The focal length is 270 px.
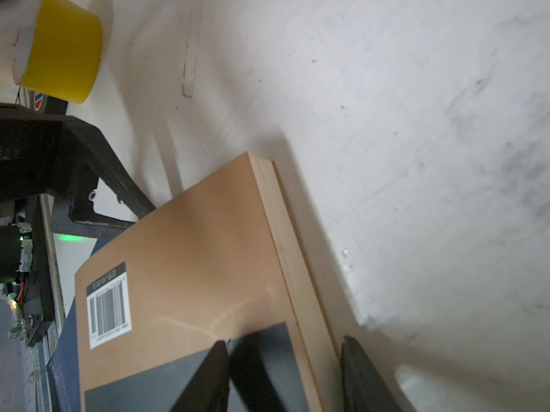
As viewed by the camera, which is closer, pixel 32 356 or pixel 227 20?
pixel 227 20

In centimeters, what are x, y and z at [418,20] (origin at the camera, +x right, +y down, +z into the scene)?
(4.8, -5.7, 8.7)

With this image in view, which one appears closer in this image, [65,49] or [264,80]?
[264,80]

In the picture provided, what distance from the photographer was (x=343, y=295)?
3.92 inches

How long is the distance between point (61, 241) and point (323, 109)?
330mm

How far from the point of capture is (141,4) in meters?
0.21

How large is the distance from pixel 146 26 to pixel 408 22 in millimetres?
193

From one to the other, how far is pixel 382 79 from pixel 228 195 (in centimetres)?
6.9

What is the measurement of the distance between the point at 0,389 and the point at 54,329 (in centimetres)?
23.5

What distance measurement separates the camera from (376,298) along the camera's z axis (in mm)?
93

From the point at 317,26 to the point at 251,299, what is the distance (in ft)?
0.34

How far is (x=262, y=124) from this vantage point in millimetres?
124

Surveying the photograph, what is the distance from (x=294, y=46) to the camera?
115mm

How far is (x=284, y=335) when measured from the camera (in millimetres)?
87

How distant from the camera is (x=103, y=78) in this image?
9.81 inches

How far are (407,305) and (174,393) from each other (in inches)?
3.95

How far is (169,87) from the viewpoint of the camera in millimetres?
177

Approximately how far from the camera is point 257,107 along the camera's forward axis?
12.7 cm

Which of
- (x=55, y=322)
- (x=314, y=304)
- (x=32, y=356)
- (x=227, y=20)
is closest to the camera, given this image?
(x=314, y=304)

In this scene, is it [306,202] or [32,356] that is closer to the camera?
[306,202]

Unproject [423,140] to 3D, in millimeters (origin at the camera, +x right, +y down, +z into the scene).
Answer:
(48, -19, 85)

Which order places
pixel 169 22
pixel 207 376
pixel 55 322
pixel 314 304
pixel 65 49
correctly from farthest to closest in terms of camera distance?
pixel 55 322 > pixel 65 49 > pixel 169 22 > pixel 314 304 > pixel 207 376

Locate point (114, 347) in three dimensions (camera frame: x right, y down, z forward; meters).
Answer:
(-0.084, 0.069, 0.142)
